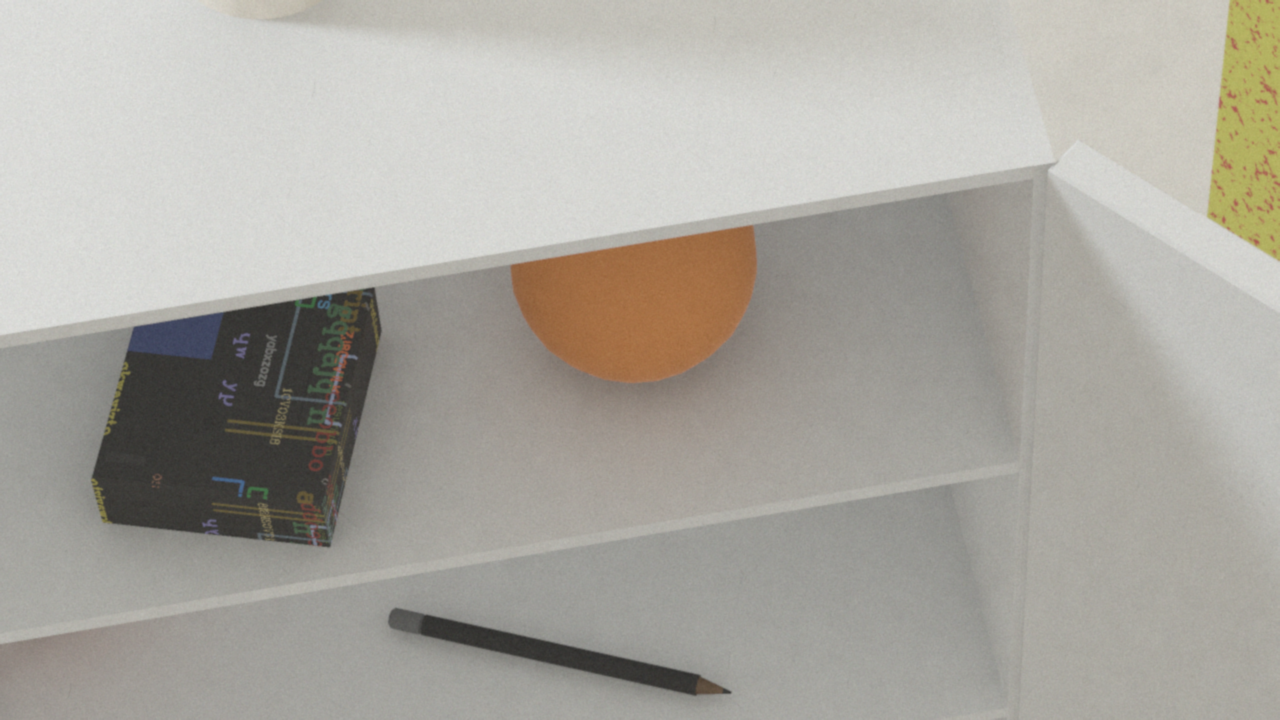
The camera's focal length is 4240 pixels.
Input: Is point [1053, 85] in front of point [1211, 698], as seen from the camera? Answer yes or no.
Output: no
Input: Tell which is farther away: the pen seen at [552, 653] or point [878, 18].
Output: pen seen at [552, 653]
Input: Where along the depth axis is point [941, 204], counting from the camera, in cm? Digits only.
Output: 134
Input: Guess how far the box seen at [240, 420] is from the lens. In cm, please. Digits only.
Output: 127
